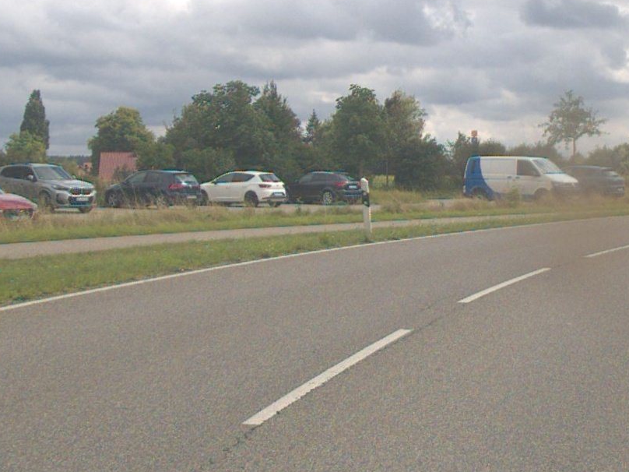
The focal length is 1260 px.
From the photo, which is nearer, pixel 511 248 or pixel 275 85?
pixel 511 248

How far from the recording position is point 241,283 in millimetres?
14084

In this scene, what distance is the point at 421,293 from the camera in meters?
13.5

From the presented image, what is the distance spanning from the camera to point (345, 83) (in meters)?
60.9

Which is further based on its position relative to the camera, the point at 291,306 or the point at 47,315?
the point at 291,306

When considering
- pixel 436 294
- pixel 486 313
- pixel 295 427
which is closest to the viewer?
pixel 295 427

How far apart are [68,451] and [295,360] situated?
290 cm

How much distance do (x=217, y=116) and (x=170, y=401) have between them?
51.4 metres

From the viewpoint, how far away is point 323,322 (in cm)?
1112

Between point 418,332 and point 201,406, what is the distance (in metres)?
3.37

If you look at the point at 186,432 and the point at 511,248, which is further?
the point at 511,248

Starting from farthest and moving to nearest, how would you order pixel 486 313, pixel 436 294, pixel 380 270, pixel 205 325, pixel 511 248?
pixel 511 248 → pixel 380 270 → pixel 436 294 → pixel 486 313 → pixel 205 325

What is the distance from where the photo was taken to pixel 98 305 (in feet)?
39.9

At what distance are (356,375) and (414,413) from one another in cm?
130

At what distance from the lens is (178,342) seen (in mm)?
10062

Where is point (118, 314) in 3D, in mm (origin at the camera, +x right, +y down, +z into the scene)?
(-1731, 660, 11517)

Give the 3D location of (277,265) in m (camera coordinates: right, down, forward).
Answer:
(-0.46, 0.36, 16.22)

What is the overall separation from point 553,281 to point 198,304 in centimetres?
451

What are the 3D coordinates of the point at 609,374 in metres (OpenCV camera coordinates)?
(2.08, 0.93, 8.78)

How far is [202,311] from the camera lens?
1184 cm

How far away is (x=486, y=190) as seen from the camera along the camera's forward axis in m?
50.0

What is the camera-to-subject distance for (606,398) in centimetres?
799

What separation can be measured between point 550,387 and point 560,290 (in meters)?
5.43
